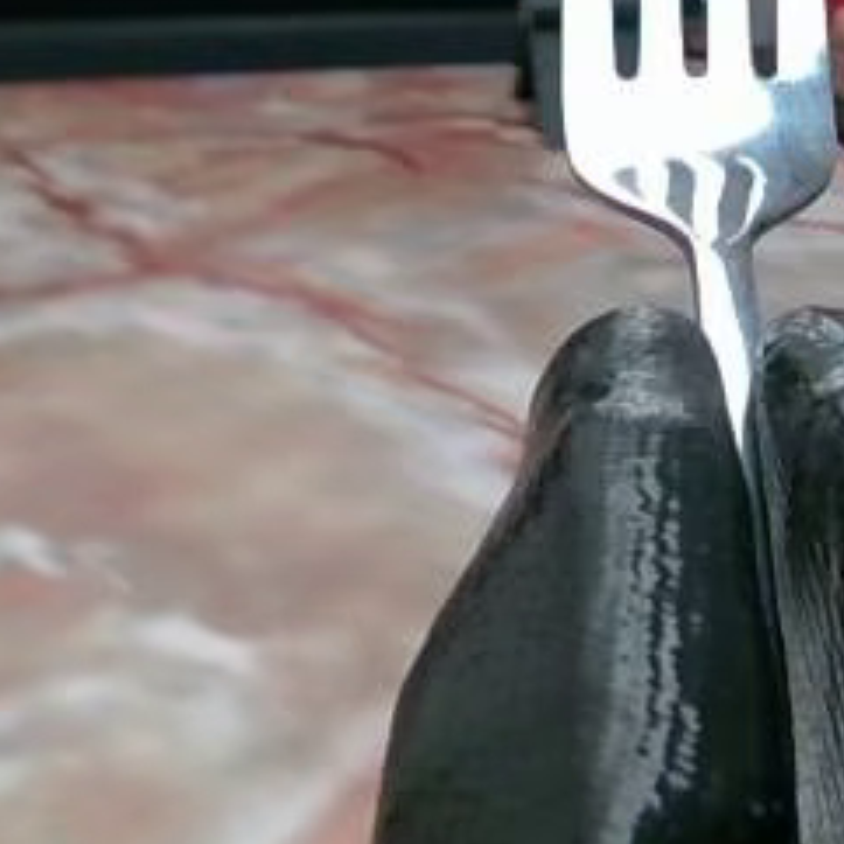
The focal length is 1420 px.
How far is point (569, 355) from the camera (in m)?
0.09
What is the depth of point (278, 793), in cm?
25.0
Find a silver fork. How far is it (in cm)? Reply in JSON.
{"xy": [712, 152], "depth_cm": 12.2}
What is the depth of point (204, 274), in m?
0.50
